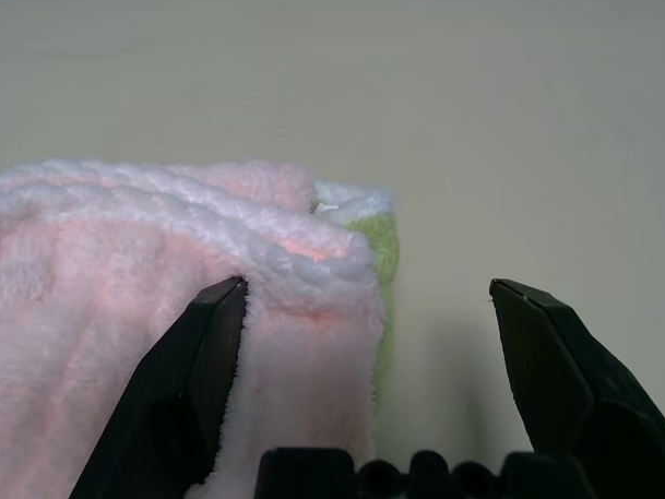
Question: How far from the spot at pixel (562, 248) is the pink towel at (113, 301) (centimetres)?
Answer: 18.4

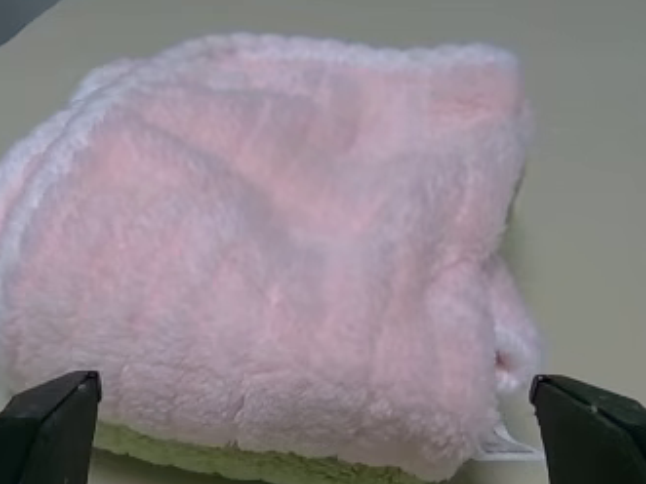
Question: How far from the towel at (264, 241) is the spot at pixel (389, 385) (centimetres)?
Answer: 4.4

